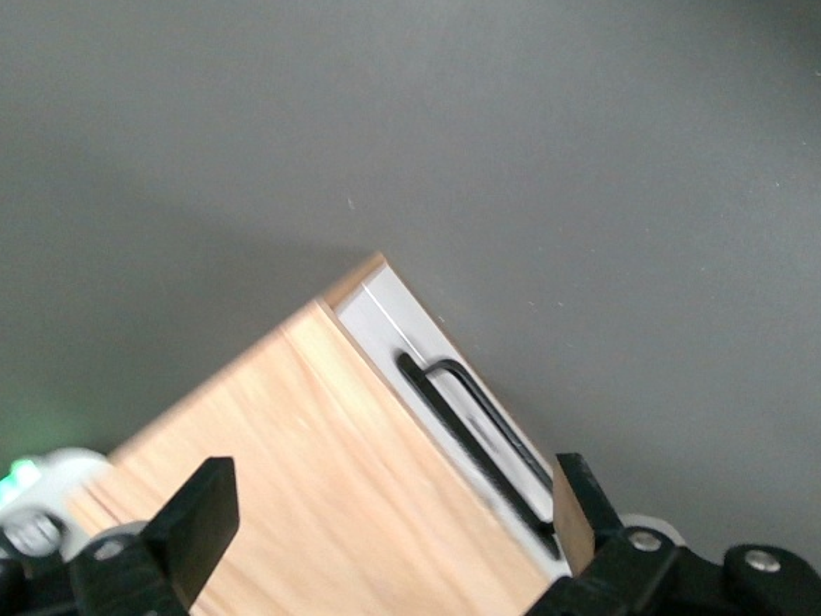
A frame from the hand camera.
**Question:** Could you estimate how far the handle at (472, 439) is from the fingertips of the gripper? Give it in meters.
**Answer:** Approximately 0.245 meters.

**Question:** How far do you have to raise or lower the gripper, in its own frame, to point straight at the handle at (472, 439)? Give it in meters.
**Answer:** 0.072 meters down.

